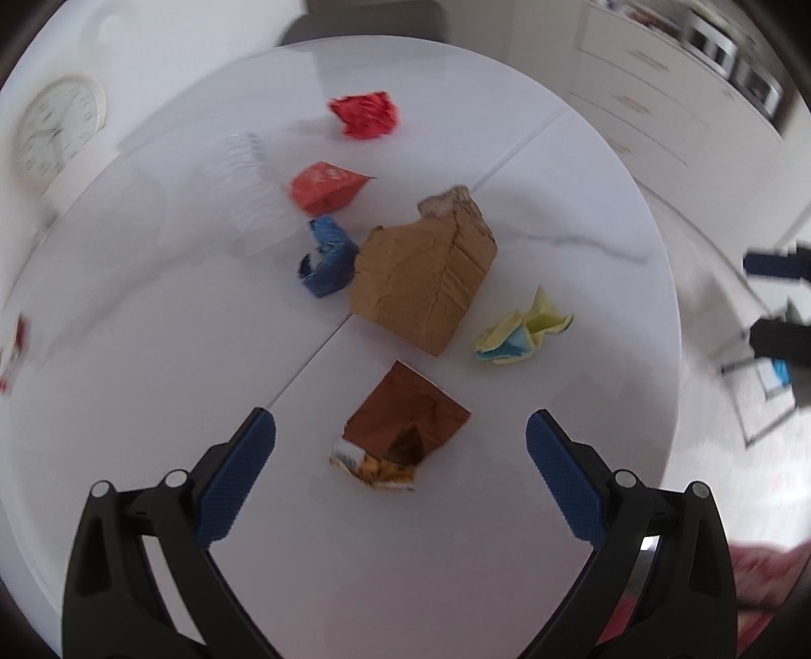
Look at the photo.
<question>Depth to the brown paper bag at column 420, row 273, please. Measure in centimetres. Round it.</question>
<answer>Estimated at 15 centimetres.</answer>
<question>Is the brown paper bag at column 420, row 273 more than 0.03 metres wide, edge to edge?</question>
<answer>Yes.</answer>
